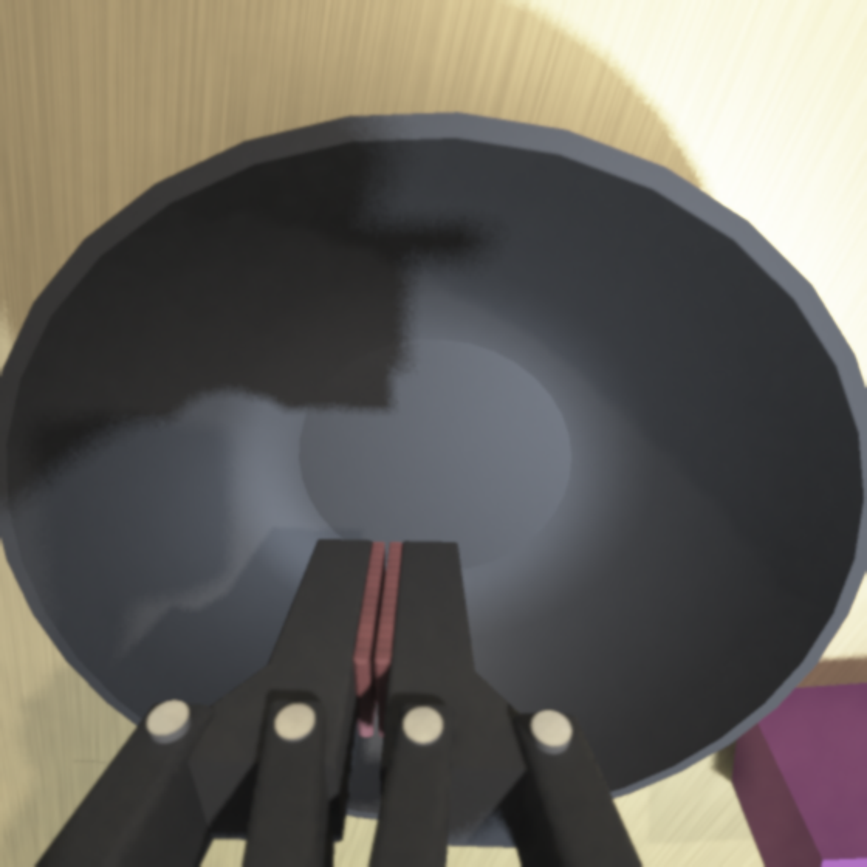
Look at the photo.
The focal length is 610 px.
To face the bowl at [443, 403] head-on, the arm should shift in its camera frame up.
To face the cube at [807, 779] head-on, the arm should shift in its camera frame down.
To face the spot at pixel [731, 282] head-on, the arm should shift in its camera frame up.
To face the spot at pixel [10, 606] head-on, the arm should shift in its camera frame down.
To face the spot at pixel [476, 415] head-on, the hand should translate 17 mm to the right and 7 mm up.
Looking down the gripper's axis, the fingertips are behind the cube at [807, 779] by 21 mm.
